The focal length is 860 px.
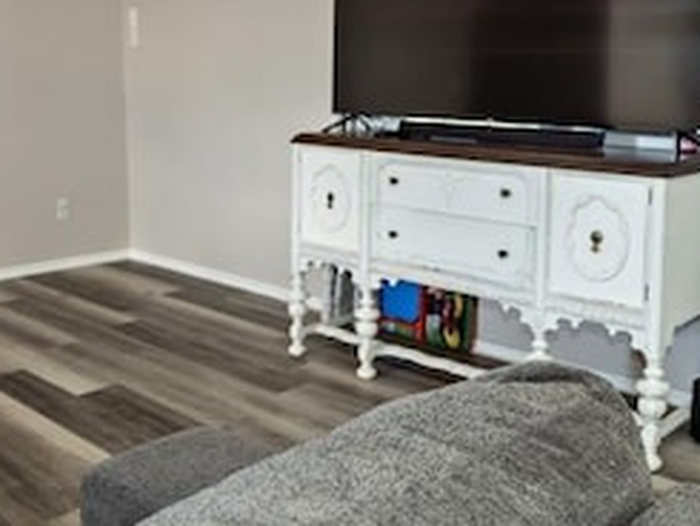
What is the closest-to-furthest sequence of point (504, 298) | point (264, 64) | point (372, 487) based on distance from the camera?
1. point (372, 487)
2. point (504, 298)
3. point (264, 64)

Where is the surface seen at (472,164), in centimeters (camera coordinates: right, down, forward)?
(43, -35, 295)

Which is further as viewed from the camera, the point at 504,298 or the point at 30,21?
the point at 30,21

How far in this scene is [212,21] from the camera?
4619mm

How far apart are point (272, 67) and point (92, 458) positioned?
7.43ft

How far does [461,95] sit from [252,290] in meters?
1.86

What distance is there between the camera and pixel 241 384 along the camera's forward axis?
3399 mm

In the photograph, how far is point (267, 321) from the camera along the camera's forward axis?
420cm

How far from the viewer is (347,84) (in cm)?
370

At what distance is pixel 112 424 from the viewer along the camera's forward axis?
9.95 feet

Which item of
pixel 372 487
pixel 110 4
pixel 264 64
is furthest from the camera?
pixel 110 4

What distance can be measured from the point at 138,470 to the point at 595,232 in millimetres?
1763

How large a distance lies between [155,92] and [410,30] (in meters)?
2.20

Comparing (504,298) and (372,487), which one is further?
(504,298)

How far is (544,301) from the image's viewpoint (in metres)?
2.86

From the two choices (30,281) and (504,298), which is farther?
(30,281)

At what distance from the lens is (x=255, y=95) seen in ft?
14.6

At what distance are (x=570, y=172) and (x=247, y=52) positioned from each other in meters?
2.29

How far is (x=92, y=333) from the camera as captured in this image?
403 cm

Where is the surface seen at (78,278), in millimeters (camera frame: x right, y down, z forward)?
(-1547, 71, 5027)

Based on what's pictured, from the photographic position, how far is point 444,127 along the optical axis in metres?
3.40

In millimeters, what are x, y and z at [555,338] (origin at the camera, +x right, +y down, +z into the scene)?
(796, 281, 3348)

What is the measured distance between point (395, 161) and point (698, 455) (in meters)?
1.42
